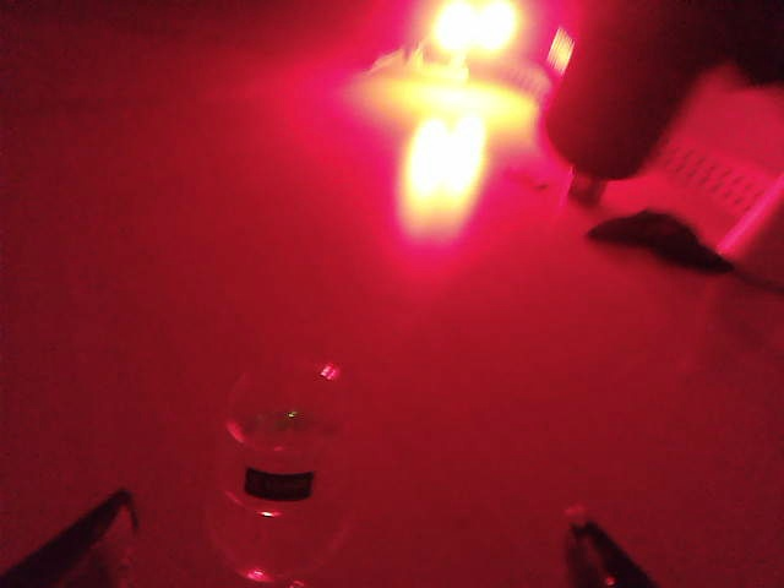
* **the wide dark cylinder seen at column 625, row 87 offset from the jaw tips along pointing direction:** 18.0 cm
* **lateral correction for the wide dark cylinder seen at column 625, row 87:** right
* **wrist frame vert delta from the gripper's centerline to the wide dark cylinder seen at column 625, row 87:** up by 4.3 cm
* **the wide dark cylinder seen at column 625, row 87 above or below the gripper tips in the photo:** above
